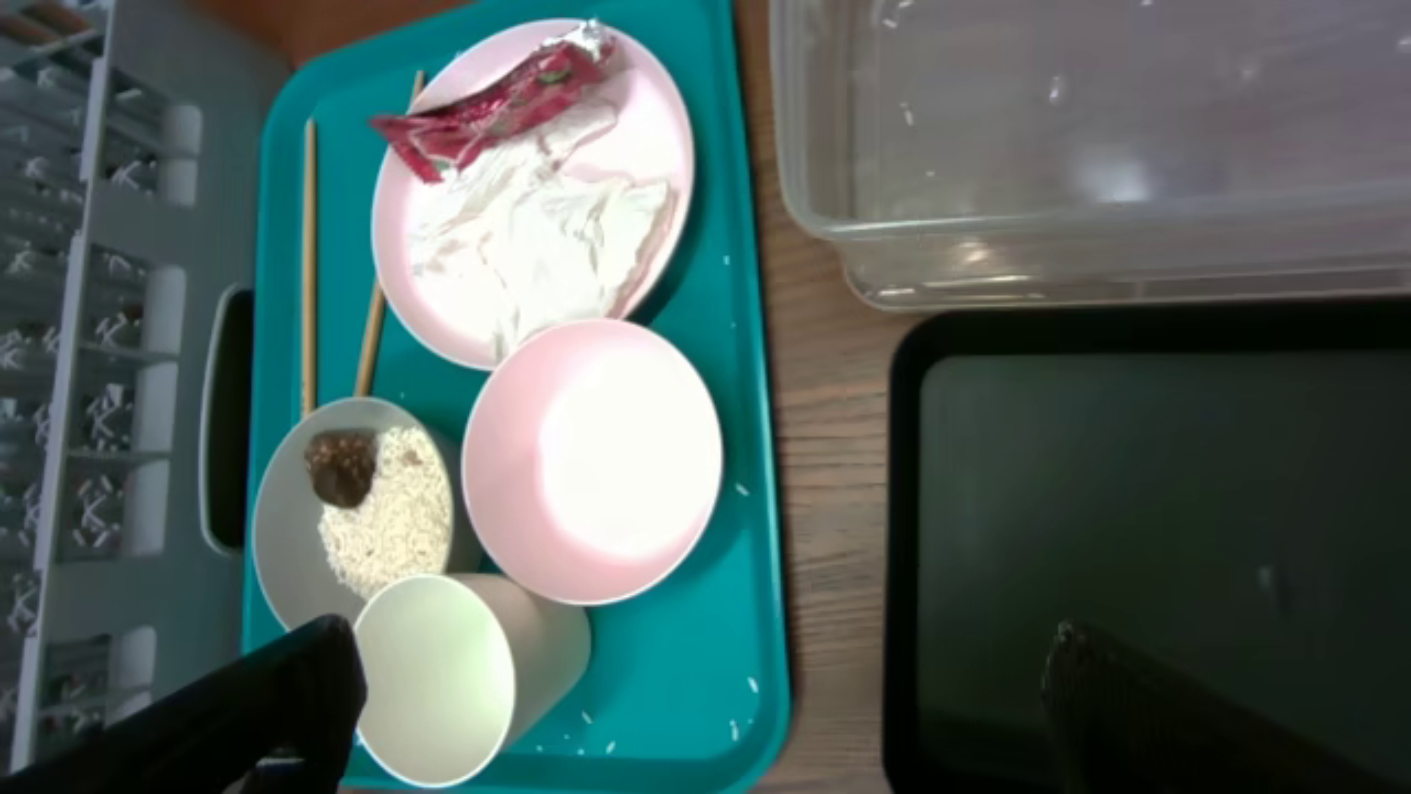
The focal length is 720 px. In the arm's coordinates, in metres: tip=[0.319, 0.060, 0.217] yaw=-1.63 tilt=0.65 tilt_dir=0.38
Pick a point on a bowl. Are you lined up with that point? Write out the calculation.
Bowl: at (589, 481)
Spot straight below the gripper: (860, 550)
Offset right in the picture ≈ -0.122 m
Offset up in the picture ≈ 0.030 m
Picture right, in the arm's axes = (cos(yaw), sin(yaw)) = (cos(-1.63), sin(-1.63)) = (-0.059, -0.998)
Picture up, in the arm's axes = (-sin(yaw), cos(yaw)) = (0.998, -0.059)
Move = offset right · picture right + offset up · picture up = -0.122 · (-0.059, -0.998) + 0.030 · (0.998, -0.059) = (0.037, 0.120) m
New position = tip + move = (0.319, 0.060) + (0.037, 0.120) = (0.356, 0.180) m
Length of the move = √(0.037² + 0.120²) = 0.126 m
Lined up (within 0.02 m)? 0.126 ≥ 0.02, so no
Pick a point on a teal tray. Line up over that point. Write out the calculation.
Teal tray: at (688, 642)
Spot straight below the gripper: (860, 550)
Offset right in the picture ≈ -0.076 m
Offset up in the picture ≈ -0.042 m
Picture right, in the arm's axes = (cos(yaw), sin(yaw)) = (cos(-1.63), sin(-1.63)) = (-0.059, -0.998)
Picture up, in the arm's axes = (-sin(yaw), cos(yaw)) = (0.998, -0.059)
Move = offset right · picture right + offset up · picture up = -0.076 · (-0.059, -0.998) + (-0.042) · (0.998, -0.059) = (-0.037, 0.078) m
New position = tip + move = (0.319, 0.060) + (-0.037, 0.078) = (0.282, 0.138) m
Length of the move = √((-0.037)² + 0.078²) = 0.086 m
Lined up to begin with (within 0.02 m)? 0.086 ≥ 0.02, so no
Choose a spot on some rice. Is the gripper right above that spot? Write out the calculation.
Rice: at (384, 537)
Spot straight below the gripper: (860, 550)
Offset right in the picture ≈ -0.236 m
Offset up in the picture ≈ 0.002 m
Picture right, in the arm's axes = (cos(yaw), sin(yaw)) = (cos(-1.63), sin(-1.63)) = (-0.059, -0.998)
Picture up, in the arm's axes = (-sin(yaw), cos(yaw)) = (0.998, -0.059)
Move = offset right · picture right + offset up · picture up = -0.236 · (-0.059, -0.998) + 0.002 · (0.998, -0.059) = (0.016, 0.235) m
New position = tip + move = (0.319, 0.060) + (0.016, 0.235) = (0.335, 0.295) m
Length of the move = √(0.016² + 0.235²) = 0.236 m
Lined up (within 0.02 m)? 0.236 ≥ 0.02, so no
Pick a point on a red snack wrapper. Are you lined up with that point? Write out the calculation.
Red snack wrapper: at (437, 140)
Spot straight below the gripper: (860, 550)
Offset right in the picture ≈ -0.209 m
Offset up in the picture ≈ 0.207 m
Picture right, in the arm's axes = (cos(yaw), sin(yaw)) = (cos(-1.63), sin(-1.63)) = (-0.059, -0.998)
Picture up, in the arm's axes = (-sin(yaw), cos(yaw)) = (0.998, -0.059)
Move = offset right · picture right + offset up · picture up = -0.209 · (-0.059, -0.998) + 0.207 · (0.998, -0.059) = (0.219, 0.196) m
New position = tip + move = (0.319, 0.060) + (0.219, 0.196) = (0.538, 0.256) m
Length of the move = √(0.219² + 0.196²) = 0.294 m
Lined up (within 0.02 m)? 0.294 ≥ 0.02, so no
